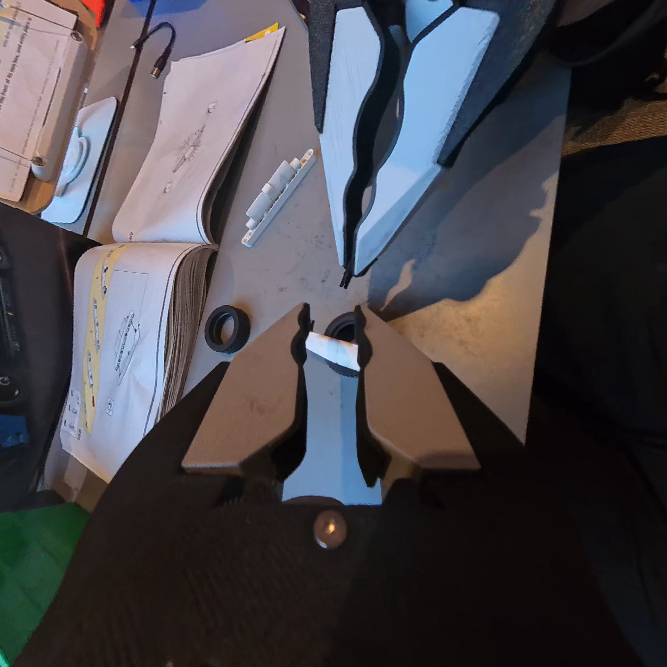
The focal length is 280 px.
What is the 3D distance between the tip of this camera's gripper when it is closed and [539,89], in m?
0.194

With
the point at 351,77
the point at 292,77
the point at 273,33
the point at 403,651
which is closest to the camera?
the point at 403,651

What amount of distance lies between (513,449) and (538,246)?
0.480ft

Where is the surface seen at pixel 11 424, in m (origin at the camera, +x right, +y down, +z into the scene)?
(-0.381, 0.108, 0.331)

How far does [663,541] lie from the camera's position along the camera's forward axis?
0.192 m

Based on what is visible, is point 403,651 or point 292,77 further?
point 292,77

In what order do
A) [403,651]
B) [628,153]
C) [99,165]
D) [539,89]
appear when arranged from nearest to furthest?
[403,651]
[539,89]
[628,153]
[99,165]

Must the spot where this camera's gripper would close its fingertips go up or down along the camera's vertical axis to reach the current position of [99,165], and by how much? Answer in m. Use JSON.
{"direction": "up", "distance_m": 0.259}

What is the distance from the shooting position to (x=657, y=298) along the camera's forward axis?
0.672ft

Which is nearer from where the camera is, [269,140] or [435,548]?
[435,548]

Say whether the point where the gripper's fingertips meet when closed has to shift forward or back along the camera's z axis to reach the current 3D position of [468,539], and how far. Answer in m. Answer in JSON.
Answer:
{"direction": "back", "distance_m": 0.104}

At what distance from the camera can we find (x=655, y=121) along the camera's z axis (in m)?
0.681

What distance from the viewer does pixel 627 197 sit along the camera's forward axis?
21.9 cm

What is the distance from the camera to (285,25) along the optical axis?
11.99 inches

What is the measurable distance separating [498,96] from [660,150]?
247mm

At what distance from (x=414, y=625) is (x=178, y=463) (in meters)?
0.054

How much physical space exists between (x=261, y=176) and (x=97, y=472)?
363 millimetres

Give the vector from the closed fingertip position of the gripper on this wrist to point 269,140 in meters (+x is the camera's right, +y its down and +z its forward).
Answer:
(-0.065, -0.181, 0.132)

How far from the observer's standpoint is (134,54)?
1.550 ft

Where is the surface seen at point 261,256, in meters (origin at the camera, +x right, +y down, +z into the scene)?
(-0.068, -0.072, 0.261)

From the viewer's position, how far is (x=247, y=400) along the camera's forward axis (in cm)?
8.0

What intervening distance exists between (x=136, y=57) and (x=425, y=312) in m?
0.654

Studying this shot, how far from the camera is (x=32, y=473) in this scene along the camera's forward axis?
1.158 ft

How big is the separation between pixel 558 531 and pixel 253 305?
24.1 cm

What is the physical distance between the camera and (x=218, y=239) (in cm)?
29.3

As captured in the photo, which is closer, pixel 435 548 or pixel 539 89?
pixel 435 548

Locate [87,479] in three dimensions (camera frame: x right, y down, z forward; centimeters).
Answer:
(-28.1, 16.7, 31.9)
